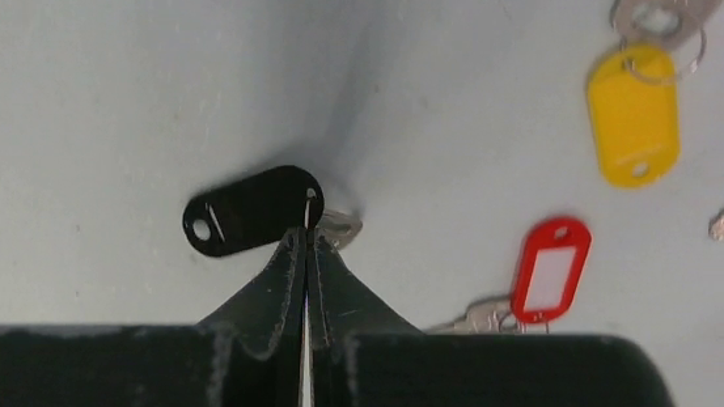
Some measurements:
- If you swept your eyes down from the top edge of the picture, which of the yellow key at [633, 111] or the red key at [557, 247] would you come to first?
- The yellow key.
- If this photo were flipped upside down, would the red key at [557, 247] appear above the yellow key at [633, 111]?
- Yes.
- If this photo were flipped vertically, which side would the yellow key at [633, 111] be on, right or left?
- Right.
